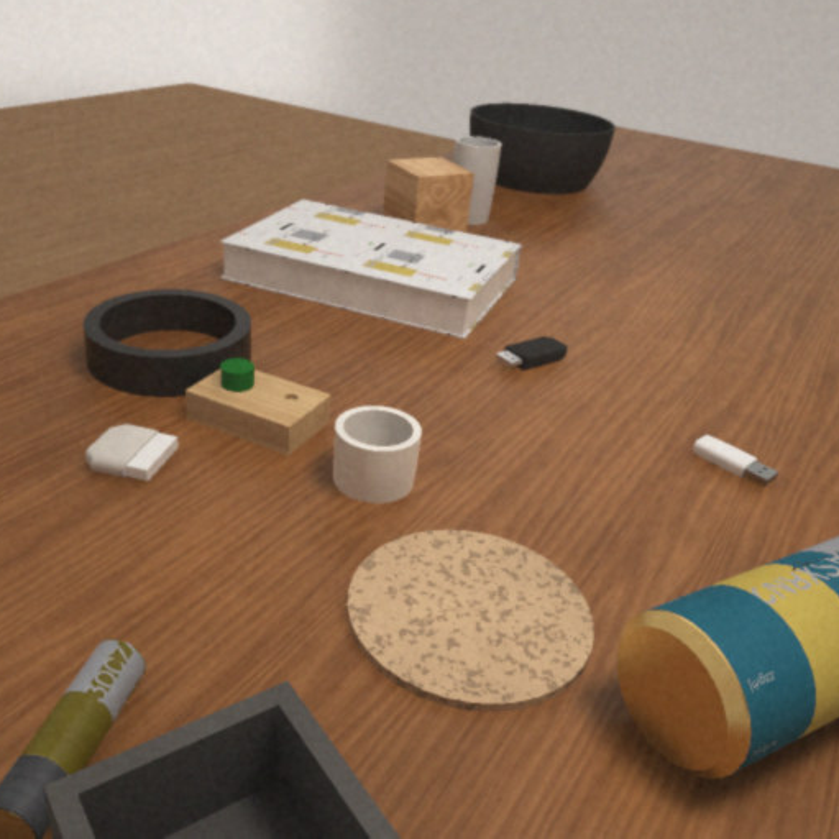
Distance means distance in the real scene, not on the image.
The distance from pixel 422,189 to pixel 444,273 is 6 in.
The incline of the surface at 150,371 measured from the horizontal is 90 degrees.
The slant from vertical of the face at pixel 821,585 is 87 degrees.
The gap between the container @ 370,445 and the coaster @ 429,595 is 1 in.
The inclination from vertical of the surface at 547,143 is 4 degrees.
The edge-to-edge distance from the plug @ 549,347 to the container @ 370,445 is 5 in.
